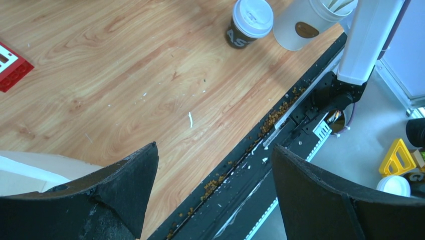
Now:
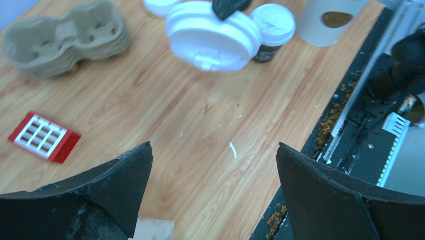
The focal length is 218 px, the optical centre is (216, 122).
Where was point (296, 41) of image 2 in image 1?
[269, 38]
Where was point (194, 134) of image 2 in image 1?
[158, 96]
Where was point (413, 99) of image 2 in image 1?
[339, 114]
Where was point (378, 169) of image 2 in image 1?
hidden
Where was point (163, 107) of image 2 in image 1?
[132, 62]
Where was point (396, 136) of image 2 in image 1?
[319, 139]
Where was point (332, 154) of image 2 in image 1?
[270, 143]
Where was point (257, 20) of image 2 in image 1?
[243, 8]
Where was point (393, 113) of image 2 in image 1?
[323, 121]
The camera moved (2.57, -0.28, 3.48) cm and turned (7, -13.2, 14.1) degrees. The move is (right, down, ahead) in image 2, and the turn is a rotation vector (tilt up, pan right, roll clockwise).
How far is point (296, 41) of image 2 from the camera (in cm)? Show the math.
Match in image 1: (269, 38)
Lens distortion: small
Corrected for the turn = (269, 38) rotated by (-7, 13.2, -14.1) degrees = (302, 45)
Parallax in x = 302 - 296 = 6 px, too small to triangulate
Depth: about 51.4 cm
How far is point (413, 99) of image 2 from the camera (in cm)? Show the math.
Match in image 1: (339, 114)
Lens distortion: small
Corrected for the turn = (339, 114) rotated by (-7, 13.2, -14.1) degrees = (411, 100)
Parallax in x = 411 - 413 = -2 px, too small to triangulate
Depth: about 48.3 cm
